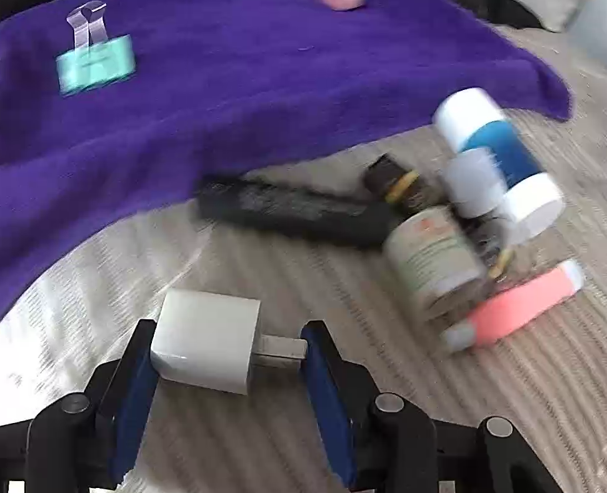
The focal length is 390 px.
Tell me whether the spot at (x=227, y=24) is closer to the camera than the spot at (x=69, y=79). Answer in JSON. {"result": false}
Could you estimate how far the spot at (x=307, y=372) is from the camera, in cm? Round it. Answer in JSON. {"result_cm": 11}
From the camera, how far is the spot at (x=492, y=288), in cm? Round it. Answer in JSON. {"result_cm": 15}
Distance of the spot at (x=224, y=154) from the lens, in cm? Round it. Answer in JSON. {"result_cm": 15}
